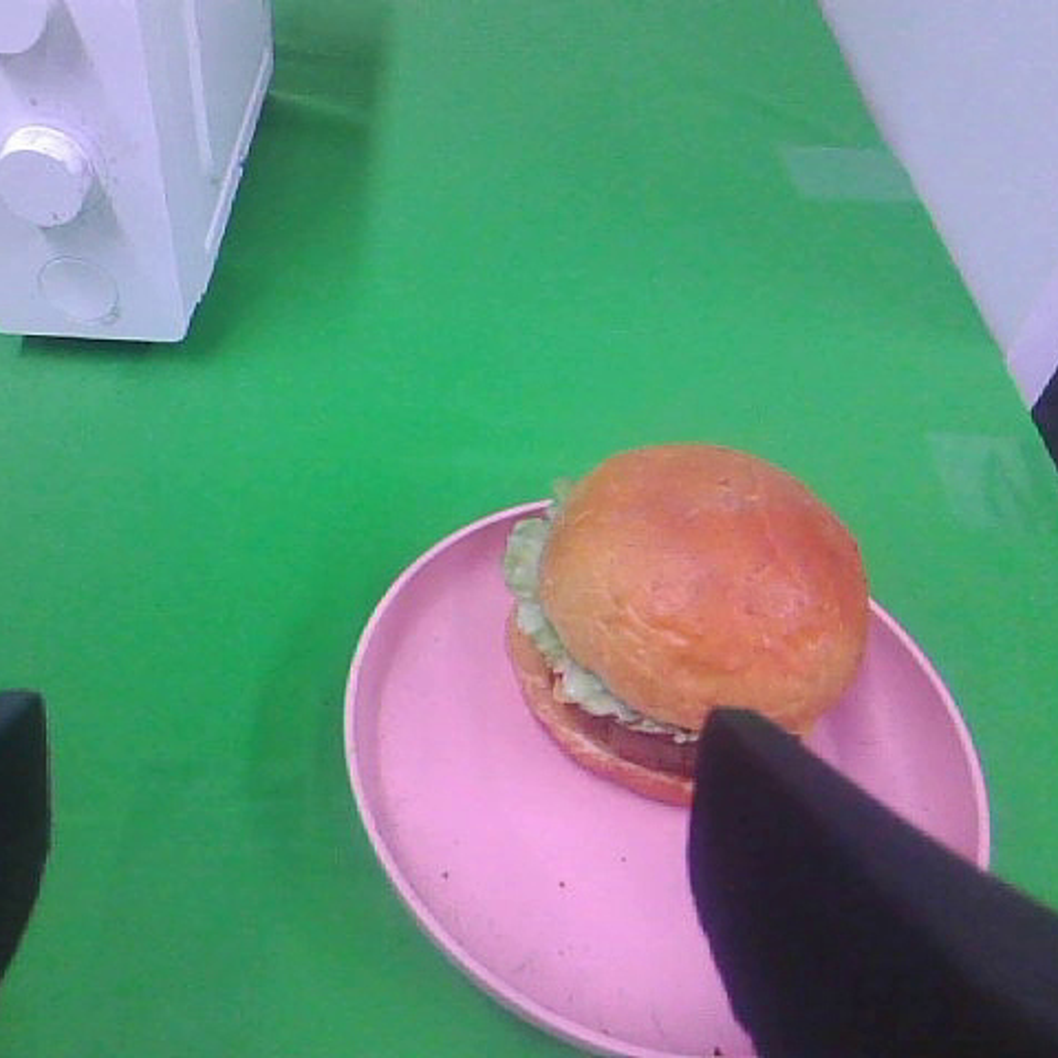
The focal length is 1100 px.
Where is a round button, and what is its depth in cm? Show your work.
Location: (40, 177)
Endpoints: (22, 217), (65, 133)
Span in the image = √((65 - 22)² + (217 - 133)²) = 94 px
True span ≈ 3.9 cm
Distance = focal length · true span / span in the image = 1100 · 3.9 / 94 = 45.6 cm
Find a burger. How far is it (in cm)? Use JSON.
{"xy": [686, 583], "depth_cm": 33.9}
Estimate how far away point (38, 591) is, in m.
0.44
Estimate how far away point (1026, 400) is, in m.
0.54
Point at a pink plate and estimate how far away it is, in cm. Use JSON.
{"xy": [541, 871], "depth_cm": 36.8}
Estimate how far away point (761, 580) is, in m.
0.34
